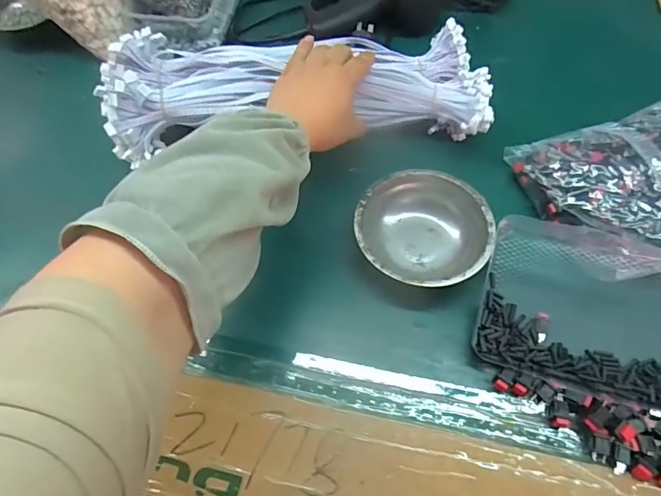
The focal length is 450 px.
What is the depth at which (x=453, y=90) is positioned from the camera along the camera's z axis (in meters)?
0.484

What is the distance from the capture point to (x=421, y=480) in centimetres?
34.5

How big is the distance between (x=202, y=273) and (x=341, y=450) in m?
0.194

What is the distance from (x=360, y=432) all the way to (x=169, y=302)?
8.07 inches

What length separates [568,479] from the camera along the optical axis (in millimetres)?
345

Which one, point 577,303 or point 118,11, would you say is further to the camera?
point 118,11

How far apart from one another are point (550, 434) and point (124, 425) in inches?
12.81

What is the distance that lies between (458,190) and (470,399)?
0.635ft

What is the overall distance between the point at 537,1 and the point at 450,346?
20.71 inches

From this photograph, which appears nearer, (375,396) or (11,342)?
(11,342)

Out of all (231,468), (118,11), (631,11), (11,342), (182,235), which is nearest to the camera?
(11,342)

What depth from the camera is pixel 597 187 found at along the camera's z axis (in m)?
0.435

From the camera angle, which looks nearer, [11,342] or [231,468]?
[11,342]

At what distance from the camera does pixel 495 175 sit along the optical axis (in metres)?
0.509

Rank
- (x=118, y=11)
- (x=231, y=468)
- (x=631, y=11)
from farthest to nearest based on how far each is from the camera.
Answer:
(x=631, y=11)
(x=118, y=11)
(x=231, y=468)

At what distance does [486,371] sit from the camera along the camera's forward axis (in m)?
0.396

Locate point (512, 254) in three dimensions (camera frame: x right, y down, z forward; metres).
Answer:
(0.166, 0.006, 0.411)

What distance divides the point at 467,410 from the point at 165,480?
9.86 inches

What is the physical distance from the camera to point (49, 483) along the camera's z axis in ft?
0.555

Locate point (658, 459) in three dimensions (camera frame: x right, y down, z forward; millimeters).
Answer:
(250, 161, 341)

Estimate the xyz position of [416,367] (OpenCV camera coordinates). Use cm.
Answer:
(7.6, 10.6, 39.8)

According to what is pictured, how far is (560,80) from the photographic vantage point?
58.2 centimetres

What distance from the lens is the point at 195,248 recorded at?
0.839ft
